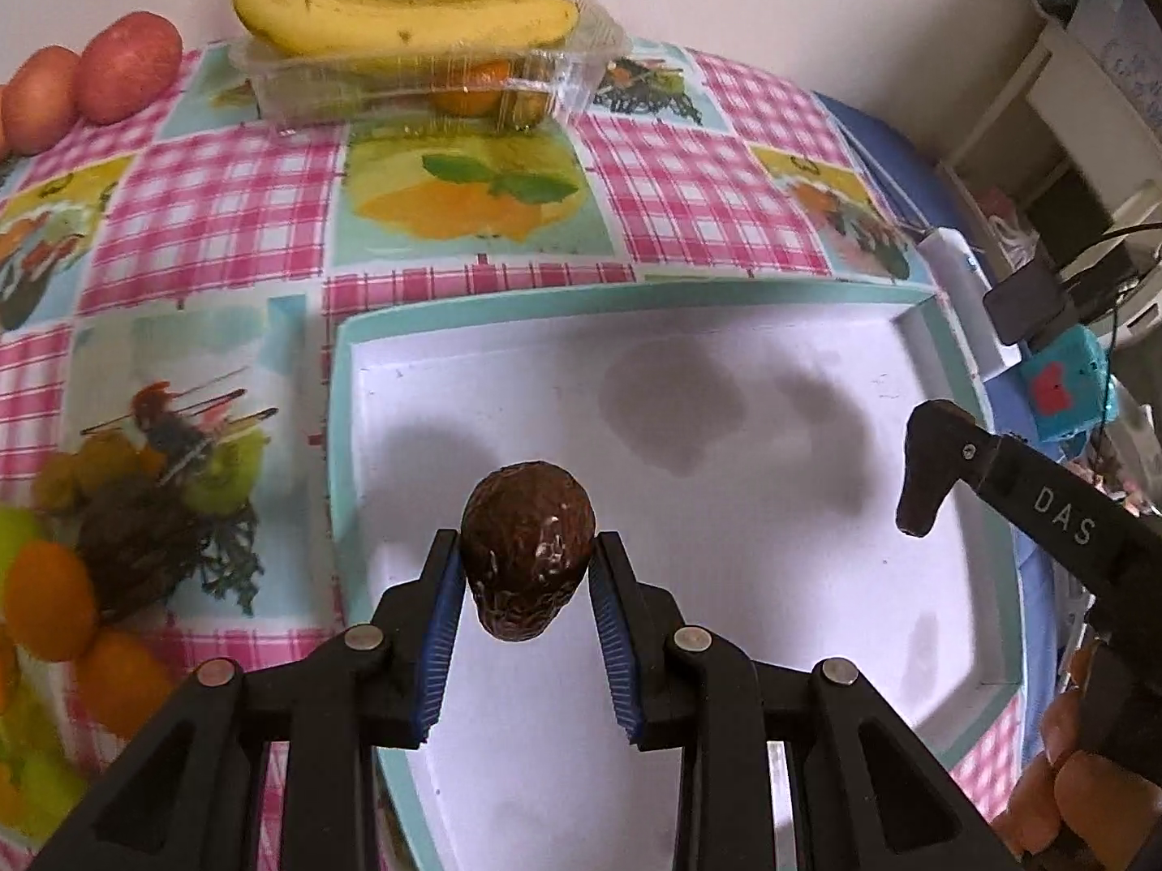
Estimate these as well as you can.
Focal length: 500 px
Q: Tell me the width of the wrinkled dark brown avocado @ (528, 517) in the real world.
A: Just about 0.029 m.
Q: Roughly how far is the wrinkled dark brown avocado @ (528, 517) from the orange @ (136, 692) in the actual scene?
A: Best guess: 0.129 m.
